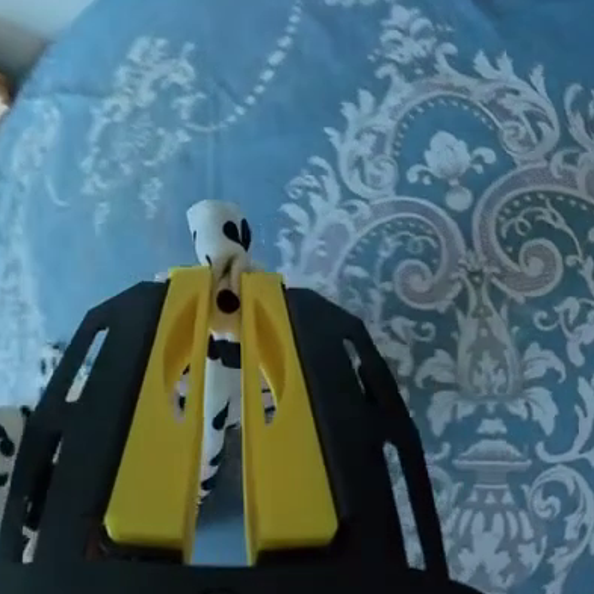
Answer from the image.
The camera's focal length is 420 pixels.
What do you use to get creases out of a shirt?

An iron

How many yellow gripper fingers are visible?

Two

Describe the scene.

A black and yellow gripper is holding a bunched-up white cloth with black spots. Beneath it is a blue fabric covering decorated with pale, ornate scrolls and flowers.

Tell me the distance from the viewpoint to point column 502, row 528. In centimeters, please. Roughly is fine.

The picture puts point column 502, row 528 at a depth of 27 centimetres.

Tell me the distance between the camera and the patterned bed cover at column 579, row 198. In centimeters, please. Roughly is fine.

The distance from the camera to the patterned bed cover at column 579, row 198 is 29 centimetres.

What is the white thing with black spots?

A piece of spotted cloth

